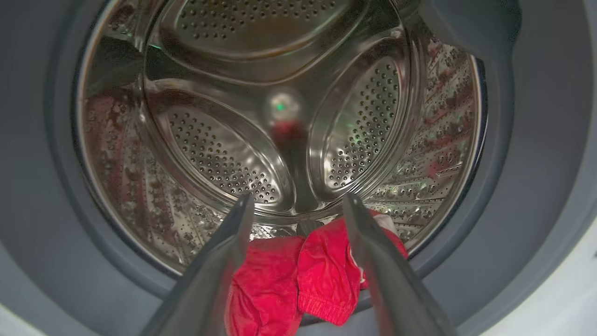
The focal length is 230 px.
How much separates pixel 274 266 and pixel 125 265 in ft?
0.460

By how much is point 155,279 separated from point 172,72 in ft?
0.948

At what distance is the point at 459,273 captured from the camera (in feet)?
0.534

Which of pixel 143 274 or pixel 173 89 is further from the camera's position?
pixel 173 89

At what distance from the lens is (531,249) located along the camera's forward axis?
0.395 ft

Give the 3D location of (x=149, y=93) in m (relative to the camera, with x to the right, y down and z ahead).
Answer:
(-0.224, -0.107, 0.339)

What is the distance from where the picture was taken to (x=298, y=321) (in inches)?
8.50

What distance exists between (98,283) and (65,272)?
0.094 feet

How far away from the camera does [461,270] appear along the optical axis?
161 millimetres

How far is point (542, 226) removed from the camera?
115 millimetres

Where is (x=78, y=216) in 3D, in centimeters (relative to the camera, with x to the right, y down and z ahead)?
(-15.7, 3.8, 15.8)

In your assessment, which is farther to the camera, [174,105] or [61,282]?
[174,105]

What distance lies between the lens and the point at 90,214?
6.70 inches

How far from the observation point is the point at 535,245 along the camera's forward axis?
0.119 m

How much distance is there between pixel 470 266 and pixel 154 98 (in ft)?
1.401

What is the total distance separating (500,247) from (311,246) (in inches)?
6.51

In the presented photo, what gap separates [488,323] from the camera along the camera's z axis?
147mm

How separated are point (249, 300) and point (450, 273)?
0.587ft

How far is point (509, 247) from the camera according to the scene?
13.2cm

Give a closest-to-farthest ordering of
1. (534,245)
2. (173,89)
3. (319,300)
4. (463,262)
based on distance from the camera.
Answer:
(534,245), (463,262), (319,300), (173,89)

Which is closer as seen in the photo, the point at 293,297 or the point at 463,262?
the point at 463,262

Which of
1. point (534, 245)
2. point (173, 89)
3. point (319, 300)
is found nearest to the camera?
point (534, 245)

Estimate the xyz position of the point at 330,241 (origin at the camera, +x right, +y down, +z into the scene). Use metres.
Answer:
(0.036, 0.084, 0.247)
